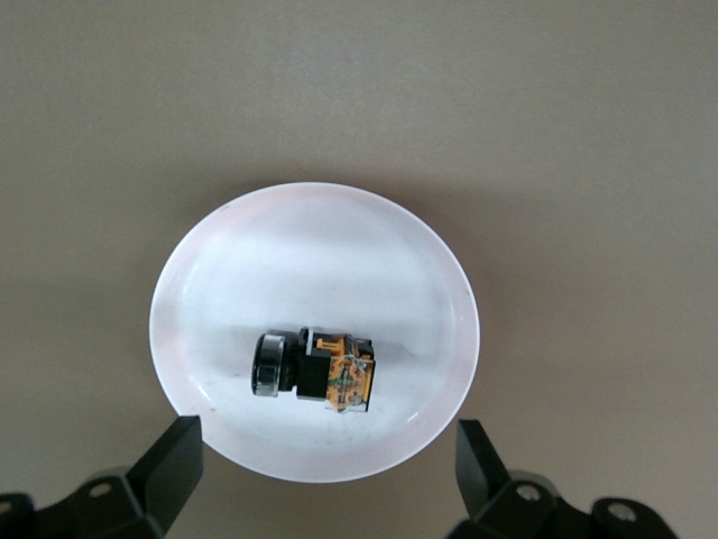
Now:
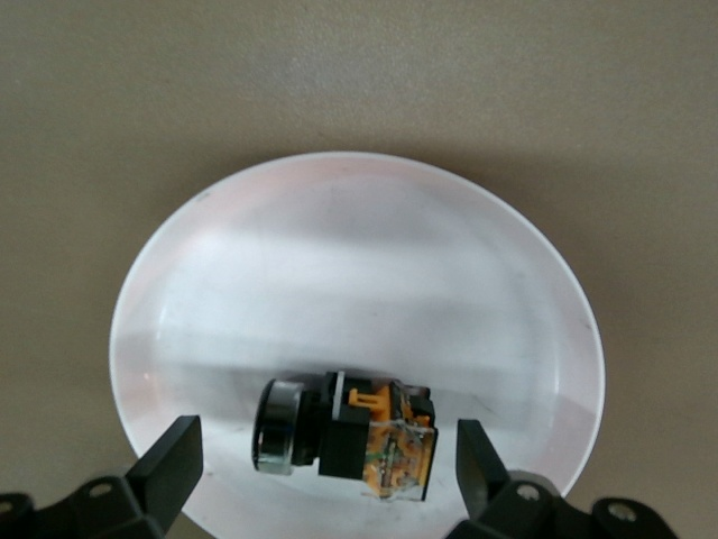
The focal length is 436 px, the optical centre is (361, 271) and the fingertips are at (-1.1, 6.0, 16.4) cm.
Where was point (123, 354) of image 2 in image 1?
[157, 319]
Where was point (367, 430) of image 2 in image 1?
[329, 362]
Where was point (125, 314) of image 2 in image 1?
[160, 291]
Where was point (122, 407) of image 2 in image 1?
[156, 355]
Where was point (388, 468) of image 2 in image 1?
[343, 389]
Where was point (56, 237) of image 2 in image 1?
[106, 235]
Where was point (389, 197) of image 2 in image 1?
[345, 210]
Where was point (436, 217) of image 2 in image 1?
[376, 224]
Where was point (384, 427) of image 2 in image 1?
[340, 359]
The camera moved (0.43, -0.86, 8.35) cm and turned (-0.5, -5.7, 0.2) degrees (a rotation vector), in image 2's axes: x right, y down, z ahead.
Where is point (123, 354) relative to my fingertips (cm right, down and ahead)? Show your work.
In image 1: (157, 319)
Lens distortion: small
Without the rotation = (157, 319) rotated by (0.5, 5.7, -0.2) degrees = (208, 314)
Parallax in x = 208 - 123 = 85 px
Pixels from centre = 208 - 361 = -153 px
Depth = (focal length × move right - pixels from centre × move ahead) / parallax = (436 × 0.43 - (-153) × 8.35) / 85 = (187.48 - (-1277.55)) / 85 = 1465.03 / 85 = 17.2 cm
Right of the camera = (x - centre x) × depth / focal length = (123 - 361) × 17.2 / 436 = -9.4 cm
Down from the camera = (y - centre y) × depth / focal length = (354 - 271) × 17.2 / 436 = 3.3 cm
Offset = (right, down, depth) - fingertips = (-9.4, 3.3, 17.2) - (-1.1, 6.0, 16.4) = (-8.3, -2.7, 0.8) cm
Between the fingers? no
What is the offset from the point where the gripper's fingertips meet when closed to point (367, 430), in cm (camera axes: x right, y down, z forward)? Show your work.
In image 1: (329, 362)
Lens distortion: small
Without the rotation = (329, 362) rotated by (0.5, 5.7, -0.2) degrees = (373, 358)
Parallax in y = 358 - 430 = -72 px
Pixels from centre = 358 - 271 = 87 px
Depth = (focal length × move down - pixels from centre × move ahead) / parallax = (436 × (-0.86) - 87 × 8.35) / (-72) = (-374.96 - 726.45) / (-72) = -1101.41 / (-72) = 15.3 cm
Right of the camera = (x - centre x) × depth / focal length = (367 - 361) × 15.3 / 436 = 0.2 cm
Down from the camera = (y - centre y) × depth / focal length = (430 - 271) × 15.3 / 436 = 5.6 cm
Offset = (right, down, depth) - fingertips = (0.2, 5.6, 15.3) - (-1.1, 6.0, 16.4) = (1.3, -0.4, -1.1) cm
Between the fingers? yes
